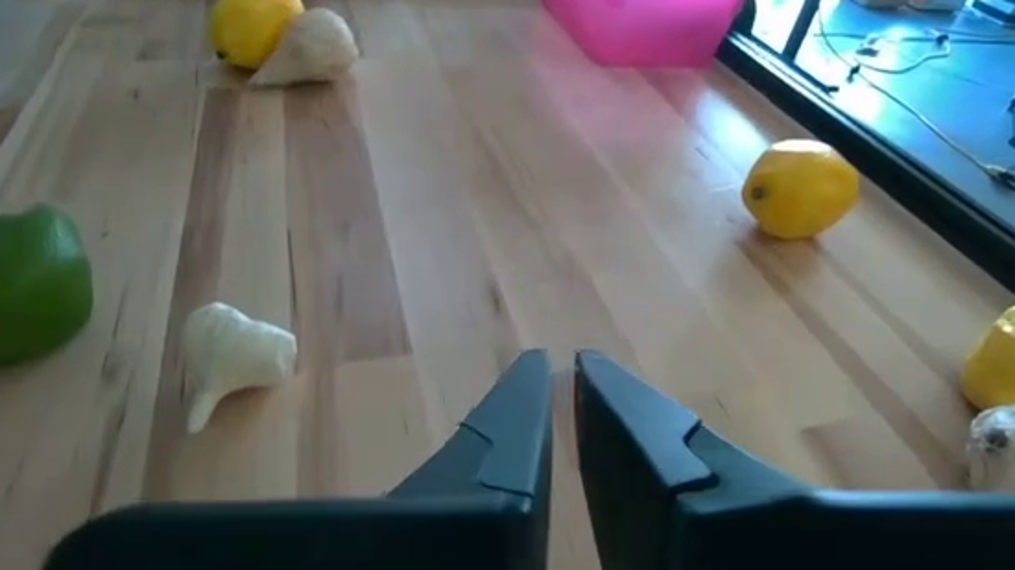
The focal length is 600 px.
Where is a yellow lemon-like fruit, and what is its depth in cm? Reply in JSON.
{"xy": [801, 189], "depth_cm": 29.8}
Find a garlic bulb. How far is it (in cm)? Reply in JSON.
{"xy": [238, 351], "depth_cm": 19.1}
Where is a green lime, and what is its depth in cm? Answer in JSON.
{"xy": [0, 268], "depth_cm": 18.3}
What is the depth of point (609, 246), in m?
0.30
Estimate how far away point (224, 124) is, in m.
0.33
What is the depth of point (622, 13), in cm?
44.9
